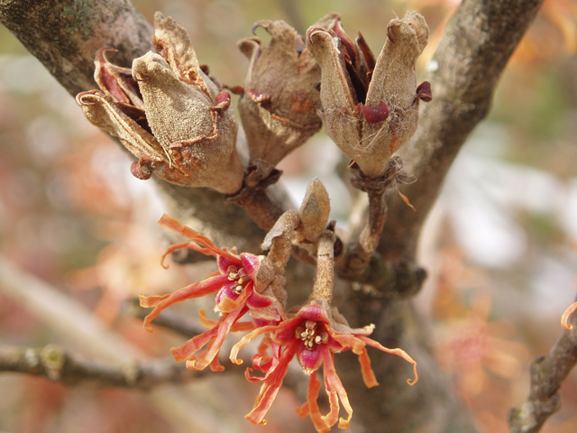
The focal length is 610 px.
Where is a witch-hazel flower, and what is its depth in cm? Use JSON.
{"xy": [312, 349], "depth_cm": 5.3}
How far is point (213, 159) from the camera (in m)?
0.052
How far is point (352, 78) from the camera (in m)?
0.052
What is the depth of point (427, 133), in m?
0.069
